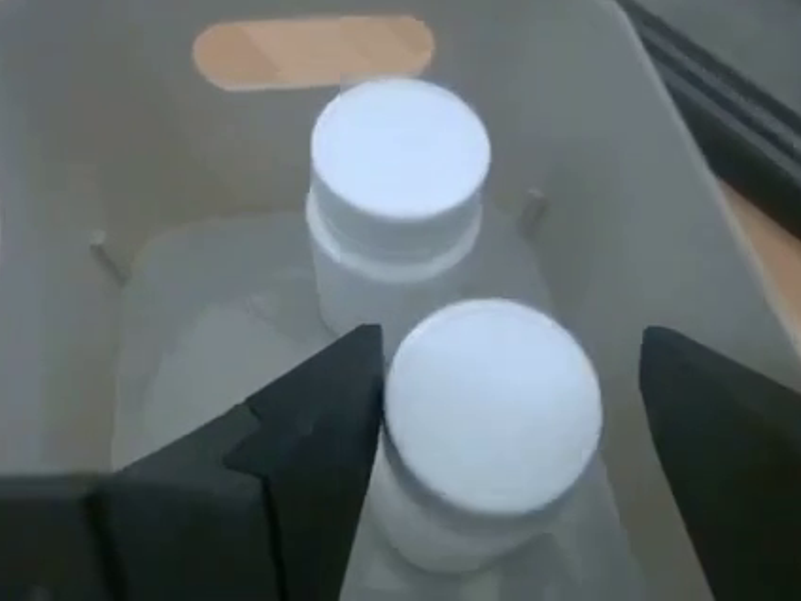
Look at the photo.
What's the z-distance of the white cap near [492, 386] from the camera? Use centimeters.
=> 9.9cm
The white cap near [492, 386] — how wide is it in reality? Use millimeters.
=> 34mm
